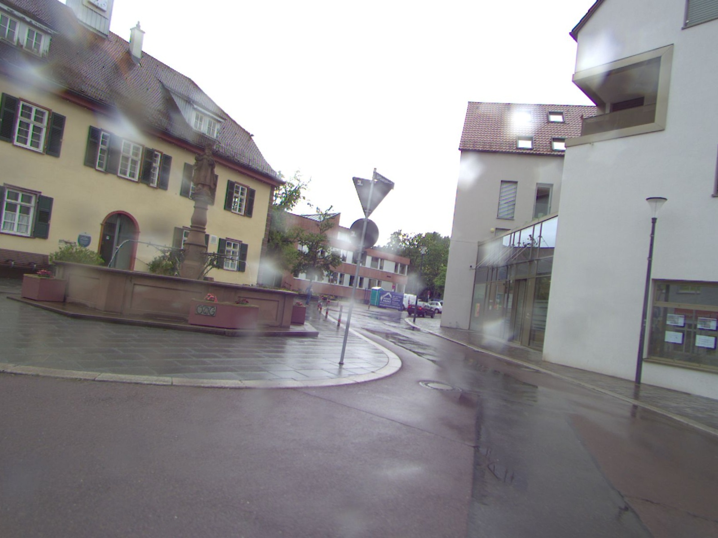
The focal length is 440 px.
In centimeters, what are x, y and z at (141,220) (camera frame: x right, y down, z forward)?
(-980, -211, 2033)

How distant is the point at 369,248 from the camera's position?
28.4ft

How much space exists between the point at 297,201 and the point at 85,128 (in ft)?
64.8

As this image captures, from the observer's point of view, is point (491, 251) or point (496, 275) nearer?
point (496, 275)

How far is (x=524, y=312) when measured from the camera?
1951cm

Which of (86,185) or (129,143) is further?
(129,143)

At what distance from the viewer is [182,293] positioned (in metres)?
10.1

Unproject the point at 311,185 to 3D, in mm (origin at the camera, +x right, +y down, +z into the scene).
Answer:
(-4045, -6851, 38014)

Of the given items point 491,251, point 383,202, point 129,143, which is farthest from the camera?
point 491,251

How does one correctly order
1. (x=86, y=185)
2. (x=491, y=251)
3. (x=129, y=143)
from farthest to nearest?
(x=491, y=251), (x=129, y=143), (x=86, y=185)

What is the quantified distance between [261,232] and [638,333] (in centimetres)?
1994

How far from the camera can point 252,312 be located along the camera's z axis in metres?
10.2

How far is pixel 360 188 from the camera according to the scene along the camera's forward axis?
8745 mm

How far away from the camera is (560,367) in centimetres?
1409

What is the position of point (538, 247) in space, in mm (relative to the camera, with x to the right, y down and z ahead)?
(7524, -864, 18399)

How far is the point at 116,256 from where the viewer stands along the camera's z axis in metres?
19.9

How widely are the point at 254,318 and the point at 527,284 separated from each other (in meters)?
13.1

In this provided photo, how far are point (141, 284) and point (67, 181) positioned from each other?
1090 centimetres

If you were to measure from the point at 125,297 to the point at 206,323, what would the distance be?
6.22ft

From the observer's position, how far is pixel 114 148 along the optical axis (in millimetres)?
19106

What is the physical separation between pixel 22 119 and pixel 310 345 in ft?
47.3

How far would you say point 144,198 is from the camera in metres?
20.3

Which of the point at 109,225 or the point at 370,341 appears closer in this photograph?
the point at 370,341
